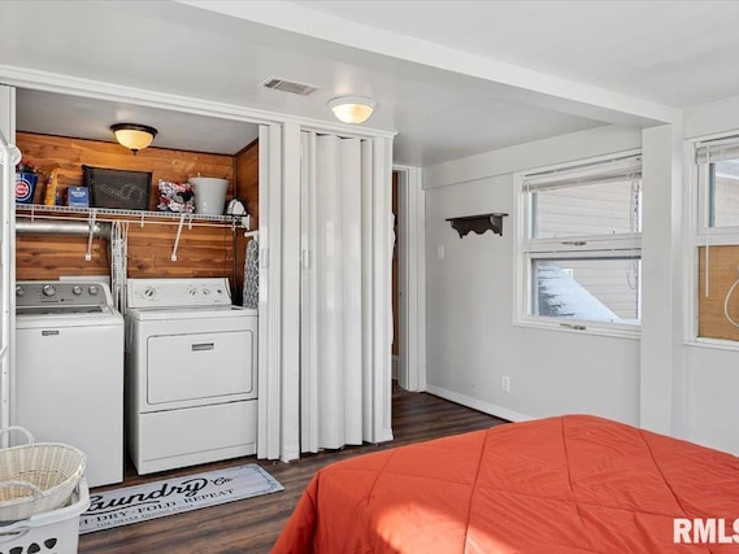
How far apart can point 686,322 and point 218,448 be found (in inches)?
114

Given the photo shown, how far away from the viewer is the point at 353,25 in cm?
219

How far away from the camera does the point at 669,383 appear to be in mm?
3313

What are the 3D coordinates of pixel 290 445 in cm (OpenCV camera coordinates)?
(-50, 106, 357)

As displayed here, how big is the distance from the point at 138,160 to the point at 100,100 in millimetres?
1132

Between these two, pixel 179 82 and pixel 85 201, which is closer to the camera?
pixel 179 82

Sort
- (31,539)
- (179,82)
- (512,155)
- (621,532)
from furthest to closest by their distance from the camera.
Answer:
(512,155) > (179,82) > (31,539) > (621,532)

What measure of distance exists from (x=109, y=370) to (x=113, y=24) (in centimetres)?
178

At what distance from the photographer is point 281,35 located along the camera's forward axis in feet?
6.79

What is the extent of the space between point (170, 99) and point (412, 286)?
289 centimetres

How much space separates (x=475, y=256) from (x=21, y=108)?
134 inches

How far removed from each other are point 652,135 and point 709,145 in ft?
0.99

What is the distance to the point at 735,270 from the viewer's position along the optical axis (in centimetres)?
317

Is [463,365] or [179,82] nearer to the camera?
[179,82]

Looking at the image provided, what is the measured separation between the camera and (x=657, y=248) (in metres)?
3.34

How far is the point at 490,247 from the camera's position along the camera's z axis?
469 centimetres

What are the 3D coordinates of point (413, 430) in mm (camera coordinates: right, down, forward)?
(326, 1135, 4230)

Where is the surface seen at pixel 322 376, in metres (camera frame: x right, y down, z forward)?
(-0.30, 0.65, 3.70)

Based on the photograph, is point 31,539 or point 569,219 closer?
point 31,539

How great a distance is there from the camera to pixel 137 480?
10.5ft

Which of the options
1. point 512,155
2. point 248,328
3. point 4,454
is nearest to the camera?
point 4,454

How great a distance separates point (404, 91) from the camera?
3069 mm

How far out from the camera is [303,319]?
3625mm
